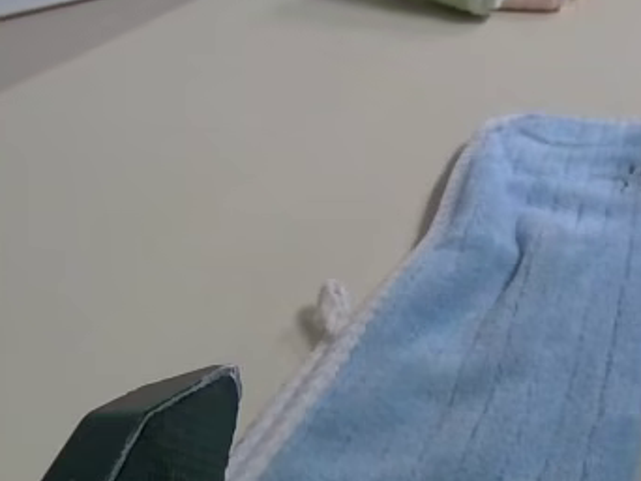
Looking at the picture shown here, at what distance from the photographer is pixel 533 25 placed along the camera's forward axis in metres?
0.588

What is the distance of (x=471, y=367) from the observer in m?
0.242

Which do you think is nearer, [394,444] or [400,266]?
[394,444]

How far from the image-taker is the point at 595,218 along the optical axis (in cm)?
32.0

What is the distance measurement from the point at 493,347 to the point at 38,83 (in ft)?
1.251

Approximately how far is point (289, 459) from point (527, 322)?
97 millimetres

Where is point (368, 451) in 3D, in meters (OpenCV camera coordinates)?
(0.014, 0.064, 0.217)

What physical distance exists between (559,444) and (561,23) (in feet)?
1.516

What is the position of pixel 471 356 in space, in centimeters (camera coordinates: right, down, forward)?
(5.1, 4.0, 24.7)

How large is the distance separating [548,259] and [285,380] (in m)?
0.115

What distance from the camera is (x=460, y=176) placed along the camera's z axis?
35.8 centimetres

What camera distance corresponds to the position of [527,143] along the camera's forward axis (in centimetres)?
38.8

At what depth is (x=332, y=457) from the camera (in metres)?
0.218

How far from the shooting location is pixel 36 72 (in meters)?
0.531

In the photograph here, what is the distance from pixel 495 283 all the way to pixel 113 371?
14.4cm

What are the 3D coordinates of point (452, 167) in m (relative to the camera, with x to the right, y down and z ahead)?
(0.069, -0.038, 0.388)

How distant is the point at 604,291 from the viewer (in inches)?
10.73

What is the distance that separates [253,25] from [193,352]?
383mm

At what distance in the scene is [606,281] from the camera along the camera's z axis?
278mm
